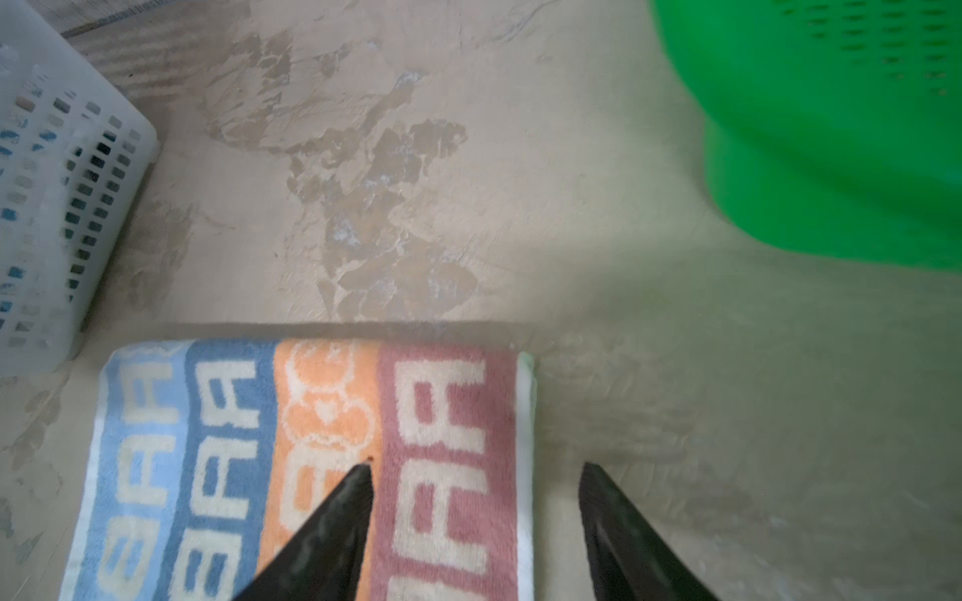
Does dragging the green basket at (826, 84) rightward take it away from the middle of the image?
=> yes
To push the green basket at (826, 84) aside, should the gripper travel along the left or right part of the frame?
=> right
